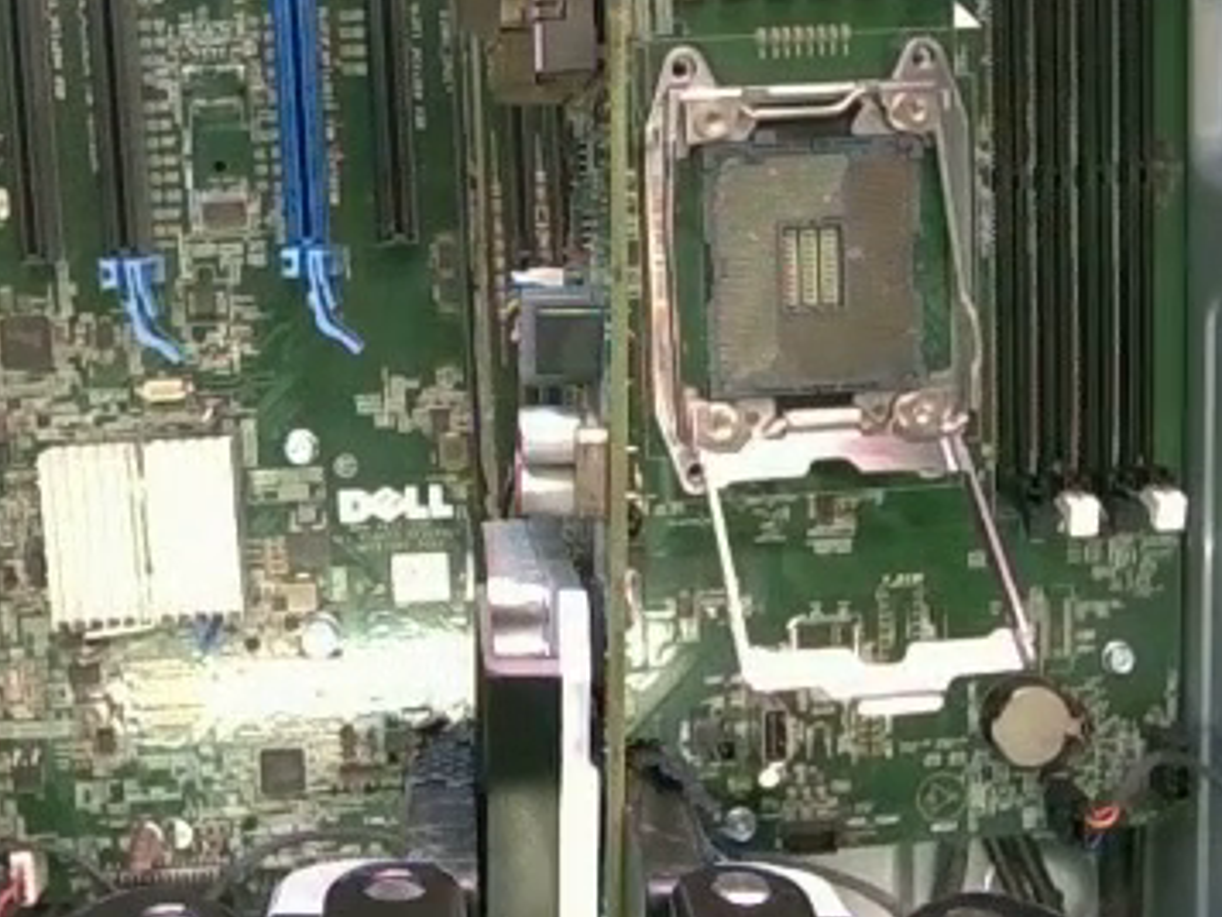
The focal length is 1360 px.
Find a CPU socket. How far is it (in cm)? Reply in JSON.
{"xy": [811, 286], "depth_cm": 31.5}
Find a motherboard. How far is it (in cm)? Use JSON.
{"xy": [224, 266], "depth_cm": 31.0}
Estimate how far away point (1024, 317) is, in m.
0.317
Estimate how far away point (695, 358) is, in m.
0.315
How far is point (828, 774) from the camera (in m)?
0.330
